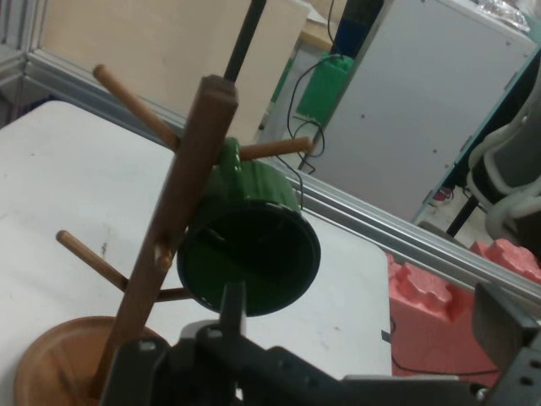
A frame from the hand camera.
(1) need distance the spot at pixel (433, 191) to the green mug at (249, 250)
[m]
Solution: 0.943 m
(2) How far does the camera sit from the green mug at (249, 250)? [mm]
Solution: 389 mm
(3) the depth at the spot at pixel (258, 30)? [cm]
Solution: 100.8 cm
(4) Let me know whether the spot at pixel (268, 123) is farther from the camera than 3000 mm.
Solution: nope
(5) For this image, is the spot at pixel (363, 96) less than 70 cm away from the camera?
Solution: nope
